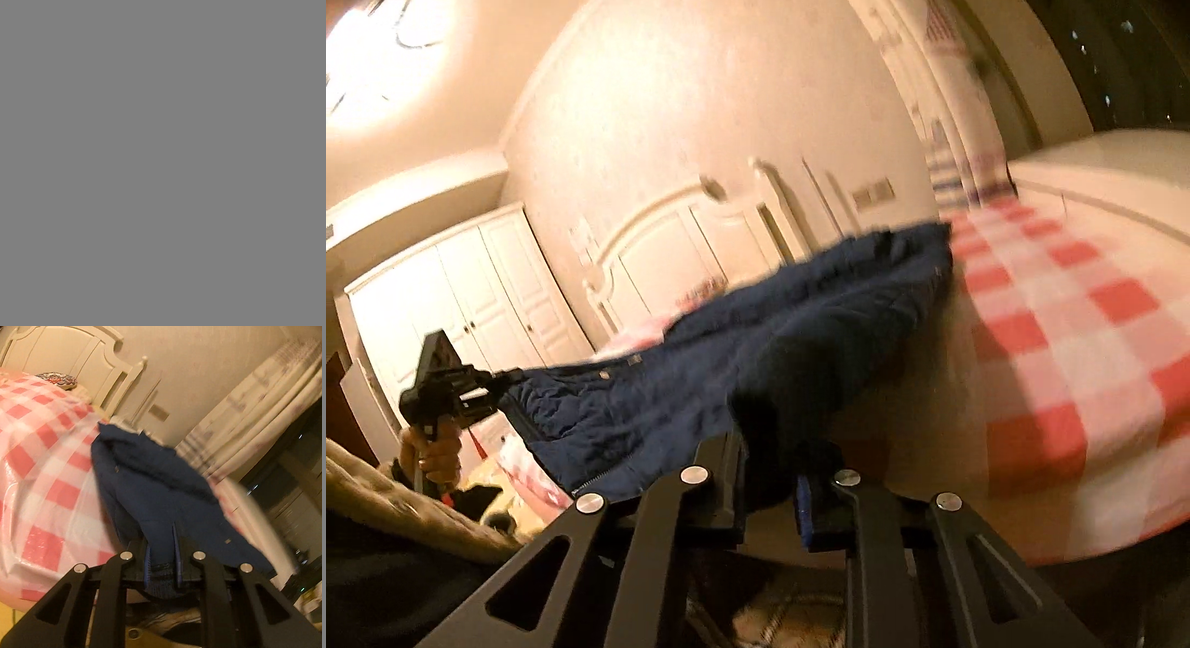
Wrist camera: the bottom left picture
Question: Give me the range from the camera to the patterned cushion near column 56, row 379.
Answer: Approximately 60.5cm.

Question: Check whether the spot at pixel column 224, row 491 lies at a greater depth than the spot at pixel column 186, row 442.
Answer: No.

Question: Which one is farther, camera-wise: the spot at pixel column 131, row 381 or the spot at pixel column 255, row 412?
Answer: It's the spot at pixel column 131, row 381.

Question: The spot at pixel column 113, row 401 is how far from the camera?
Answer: Maybe 105.9cm.

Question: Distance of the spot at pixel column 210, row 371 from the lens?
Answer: 101.7cm.

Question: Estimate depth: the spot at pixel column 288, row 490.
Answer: Around 93.8cm.

